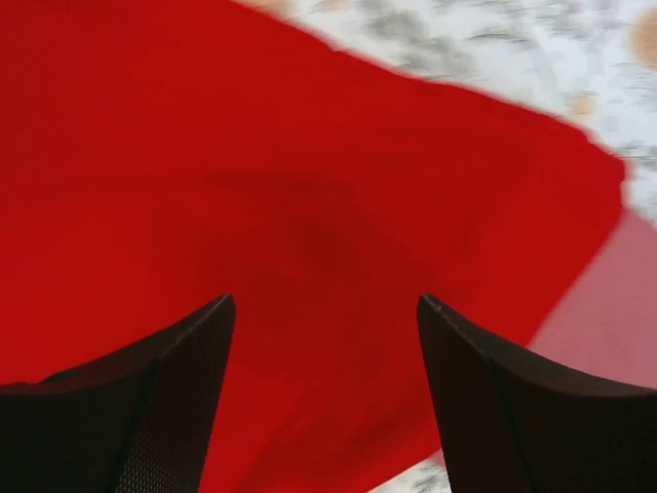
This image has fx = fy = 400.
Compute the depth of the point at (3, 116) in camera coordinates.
24.8 centimeters.

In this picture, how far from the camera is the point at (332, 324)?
26.6 centimeters.

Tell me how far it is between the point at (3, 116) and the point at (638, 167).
41.4 centimeters.

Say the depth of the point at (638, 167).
27.1 centimeters.

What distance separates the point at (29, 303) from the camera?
26.1 centimeters.

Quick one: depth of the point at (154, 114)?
25.1 centimeters.

